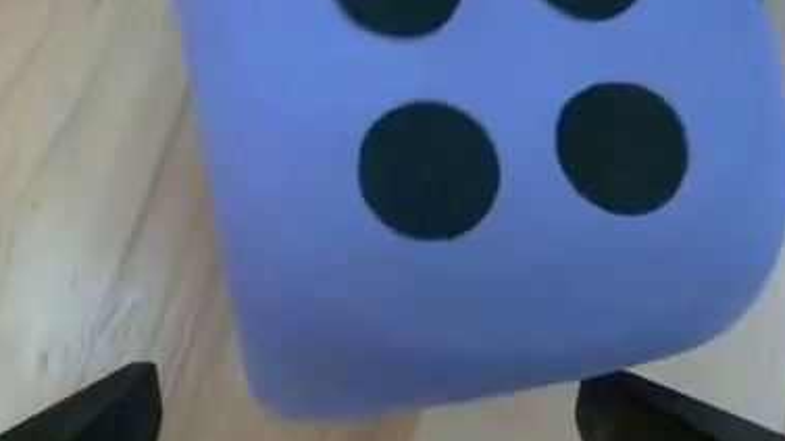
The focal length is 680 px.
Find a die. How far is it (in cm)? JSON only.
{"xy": [488, 71], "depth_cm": 8.4}
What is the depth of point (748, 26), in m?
0.088
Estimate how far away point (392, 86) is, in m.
0.082
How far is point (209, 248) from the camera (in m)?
0.158
